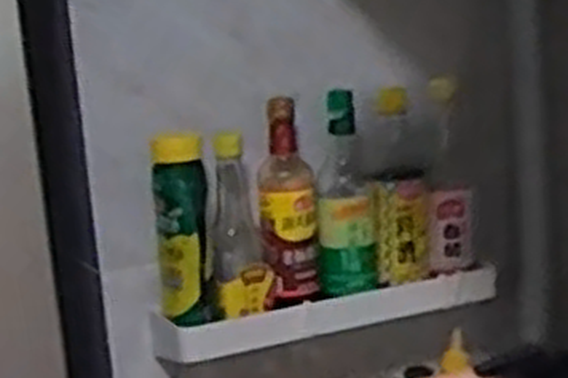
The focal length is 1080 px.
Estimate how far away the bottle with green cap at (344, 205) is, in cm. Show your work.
Edges: (339, 88), (350, 295)
Real span ≈ 22.6 cm
Apparent span = √((350 − 339)² + (295 − 88)²) = 207 px
Distance from the camera = focal length × real span / apparent span = 1080 × 22.6 / 207 = 117.9 cm
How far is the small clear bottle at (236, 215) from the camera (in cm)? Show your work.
Edges: (213, 136), (253, 314)
Real span ≈ 19.1 cm
Apparent span = √((253 − 213)² + (314 − 136)²) = 182 px
Distance from the camera = focal length × real span / apparent span = 1080 × 19.1 / 182 = 113.3 cm
